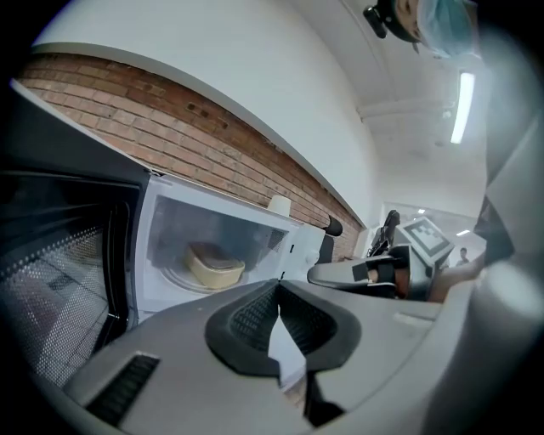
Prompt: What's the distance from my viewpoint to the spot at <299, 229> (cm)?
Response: 34.1

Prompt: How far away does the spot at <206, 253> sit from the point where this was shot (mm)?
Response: 290

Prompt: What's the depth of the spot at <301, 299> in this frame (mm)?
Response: 75

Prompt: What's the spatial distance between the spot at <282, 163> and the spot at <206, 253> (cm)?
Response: 75.5

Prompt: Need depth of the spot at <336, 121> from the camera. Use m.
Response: 0.978

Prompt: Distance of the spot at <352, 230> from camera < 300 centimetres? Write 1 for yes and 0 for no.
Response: 1

